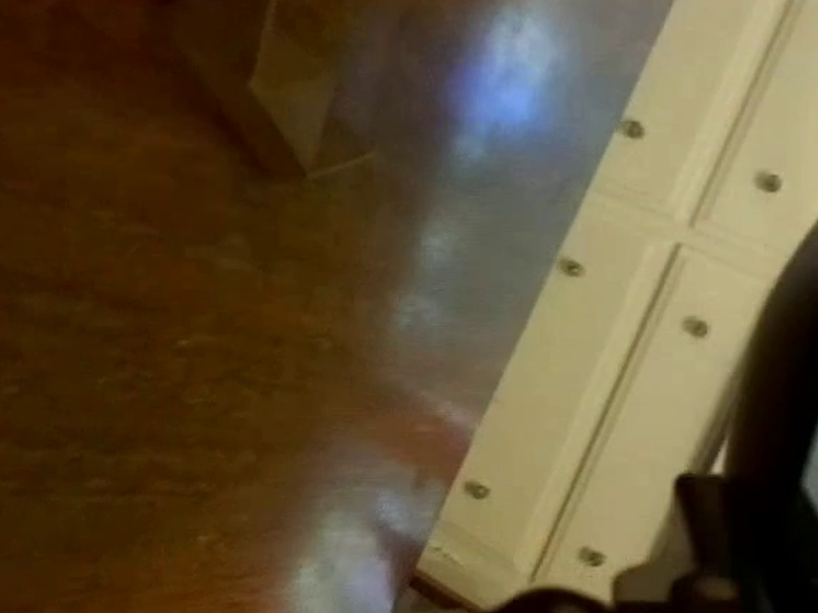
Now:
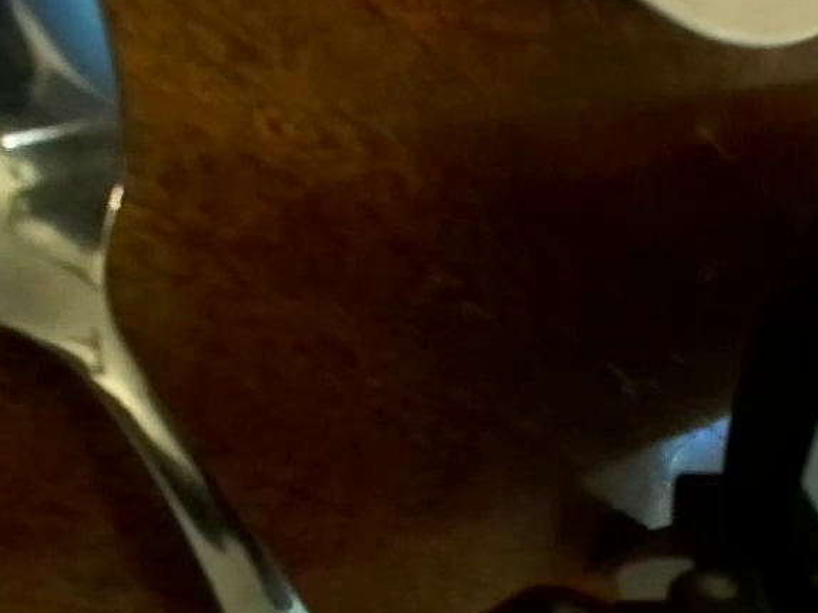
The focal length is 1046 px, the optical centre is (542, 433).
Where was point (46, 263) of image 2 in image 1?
out of view
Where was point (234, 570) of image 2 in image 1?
out of view
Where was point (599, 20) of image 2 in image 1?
out of view
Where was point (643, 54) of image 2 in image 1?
out of view
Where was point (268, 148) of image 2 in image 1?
out of view
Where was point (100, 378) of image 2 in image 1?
out of view
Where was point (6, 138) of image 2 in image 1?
out of view
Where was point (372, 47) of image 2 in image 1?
out of view
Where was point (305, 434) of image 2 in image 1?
out of view
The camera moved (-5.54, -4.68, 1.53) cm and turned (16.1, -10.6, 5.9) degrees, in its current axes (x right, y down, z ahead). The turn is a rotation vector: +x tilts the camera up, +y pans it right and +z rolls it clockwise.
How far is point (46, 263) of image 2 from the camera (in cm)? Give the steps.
In image 1: out of view, so can't triangulate
Estimated depth ≈ 12.1 cm
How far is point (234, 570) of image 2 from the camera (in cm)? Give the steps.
In image 1: out of view, so can't triangulate
Estimated depth ≈ 15.0 cm
